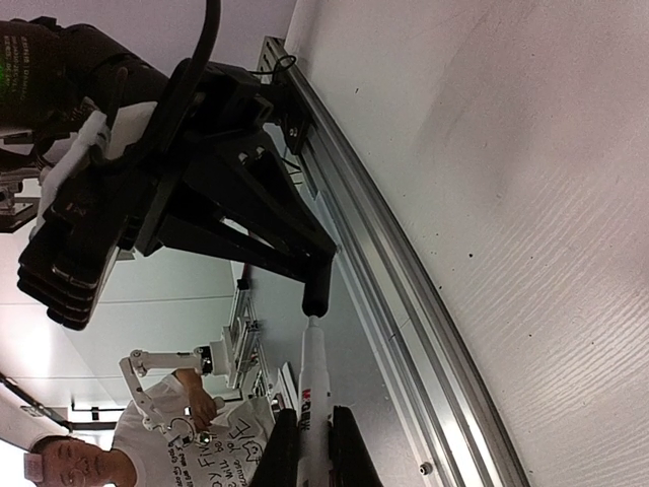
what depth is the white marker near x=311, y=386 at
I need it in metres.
0.101 m.

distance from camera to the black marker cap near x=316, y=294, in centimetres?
14.4 cm.

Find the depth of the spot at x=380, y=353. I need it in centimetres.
31.2 cm.

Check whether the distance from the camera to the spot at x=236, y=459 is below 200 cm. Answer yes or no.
Yes.

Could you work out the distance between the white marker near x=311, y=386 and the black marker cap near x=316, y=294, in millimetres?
48 mm.

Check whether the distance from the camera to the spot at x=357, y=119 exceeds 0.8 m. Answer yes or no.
No.

